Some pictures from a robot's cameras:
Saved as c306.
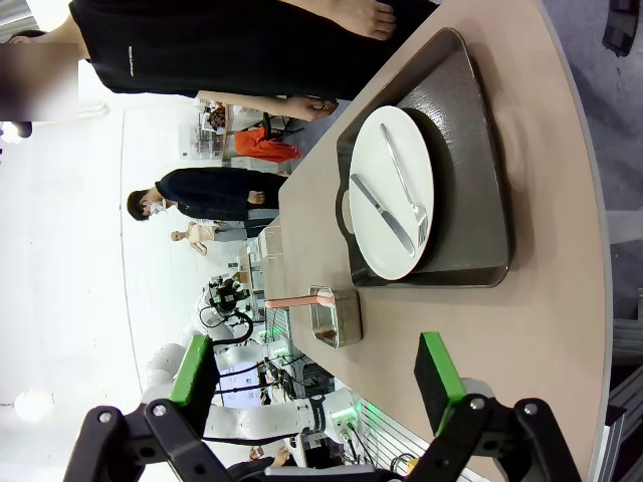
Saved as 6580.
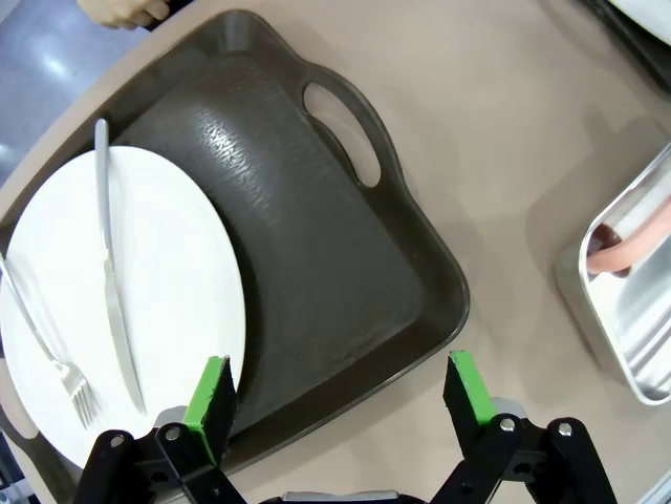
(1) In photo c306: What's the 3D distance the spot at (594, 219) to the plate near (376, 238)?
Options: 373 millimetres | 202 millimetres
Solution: 373 millimetres
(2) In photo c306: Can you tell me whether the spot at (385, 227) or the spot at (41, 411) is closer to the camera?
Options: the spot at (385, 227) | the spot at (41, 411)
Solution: the spot at (385, 227)
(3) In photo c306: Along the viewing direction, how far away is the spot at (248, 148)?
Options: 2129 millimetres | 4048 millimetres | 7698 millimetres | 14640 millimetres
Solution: 4048 millimetres
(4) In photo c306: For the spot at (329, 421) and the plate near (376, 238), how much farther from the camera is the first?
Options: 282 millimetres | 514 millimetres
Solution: 514 millimetres
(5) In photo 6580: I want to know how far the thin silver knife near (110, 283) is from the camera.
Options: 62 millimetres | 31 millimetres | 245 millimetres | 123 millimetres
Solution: 245 millimetres
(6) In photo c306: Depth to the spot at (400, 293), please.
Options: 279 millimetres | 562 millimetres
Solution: 562 millimetres
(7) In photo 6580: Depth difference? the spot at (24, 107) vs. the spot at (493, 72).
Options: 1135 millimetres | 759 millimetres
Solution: 1135 millimetres
